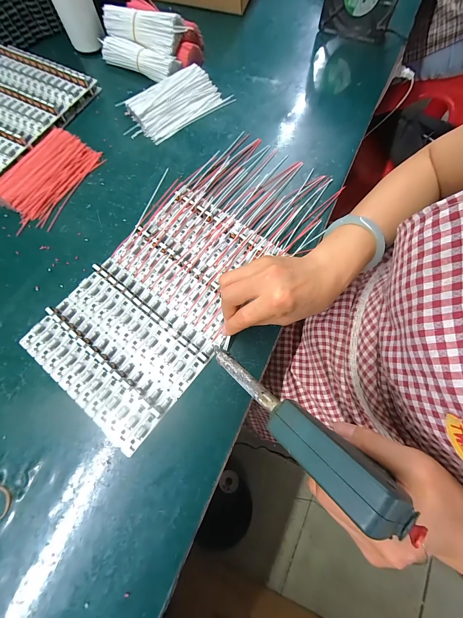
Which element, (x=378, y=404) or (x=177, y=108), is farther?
(x=177, y=108)

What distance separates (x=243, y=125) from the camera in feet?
1.318

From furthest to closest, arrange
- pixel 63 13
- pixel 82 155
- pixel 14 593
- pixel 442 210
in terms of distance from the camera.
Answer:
pixel 63 13
pixel 82 155
pixel 14 593
pixel 442 210

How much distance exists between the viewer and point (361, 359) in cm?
29.9

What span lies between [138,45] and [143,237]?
37.2 cm

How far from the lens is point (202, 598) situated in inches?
24.26

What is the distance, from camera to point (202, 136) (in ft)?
1.307

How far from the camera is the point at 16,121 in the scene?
1.262 feet

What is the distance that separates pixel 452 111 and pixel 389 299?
1.217 meters

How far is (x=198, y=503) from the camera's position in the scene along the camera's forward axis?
0.244m

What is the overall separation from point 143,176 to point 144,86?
0.209 m

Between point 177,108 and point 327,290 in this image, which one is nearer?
point 327,290

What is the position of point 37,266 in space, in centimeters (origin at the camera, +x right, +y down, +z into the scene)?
(-25.8, -5.6, 32.6)

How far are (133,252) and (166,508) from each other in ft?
0.959

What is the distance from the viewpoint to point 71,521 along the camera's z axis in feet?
0.787

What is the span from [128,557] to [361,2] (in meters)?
0.843

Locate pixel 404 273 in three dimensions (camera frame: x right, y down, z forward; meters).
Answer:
(0.143, -0.030, 0.203)

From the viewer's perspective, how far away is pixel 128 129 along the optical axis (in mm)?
403

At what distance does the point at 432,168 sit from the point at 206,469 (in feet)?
1.323

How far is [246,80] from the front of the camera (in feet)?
1.417

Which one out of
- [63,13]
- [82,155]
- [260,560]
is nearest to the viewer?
[82,155]

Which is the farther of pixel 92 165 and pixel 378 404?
pixel 92 165

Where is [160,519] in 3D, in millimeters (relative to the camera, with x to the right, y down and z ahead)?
(-69, 206, 239)
